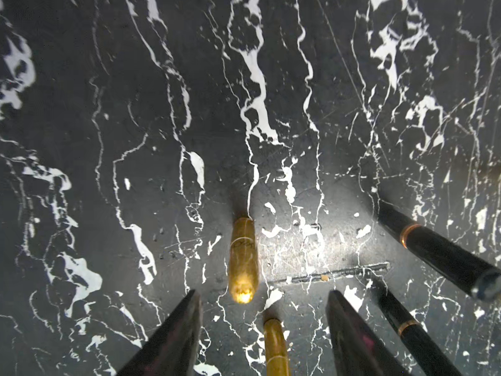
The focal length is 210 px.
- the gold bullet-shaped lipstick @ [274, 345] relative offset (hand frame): 0.006 m to the right / 0.105 m down / 0.038 m forward
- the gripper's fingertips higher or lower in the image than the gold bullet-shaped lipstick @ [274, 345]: higher
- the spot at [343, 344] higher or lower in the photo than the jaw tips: lower
